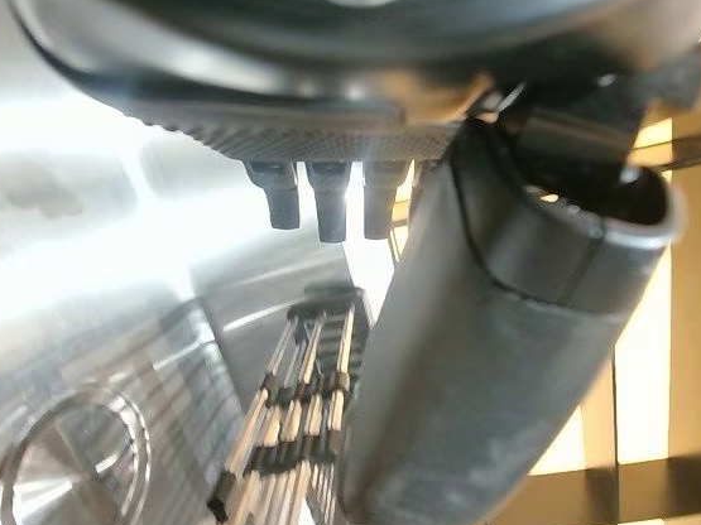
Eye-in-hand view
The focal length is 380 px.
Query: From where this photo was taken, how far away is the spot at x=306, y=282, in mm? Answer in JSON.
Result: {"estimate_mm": 465}
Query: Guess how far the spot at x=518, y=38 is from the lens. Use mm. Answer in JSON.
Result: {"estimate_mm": 44}
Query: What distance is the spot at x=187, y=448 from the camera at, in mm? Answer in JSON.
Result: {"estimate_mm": 391}
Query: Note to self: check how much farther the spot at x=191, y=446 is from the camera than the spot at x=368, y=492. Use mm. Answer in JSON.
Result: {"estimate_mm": 328}
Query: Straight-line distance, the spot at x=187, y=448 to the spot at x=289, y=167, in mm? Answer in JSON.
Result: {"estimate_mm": 362}
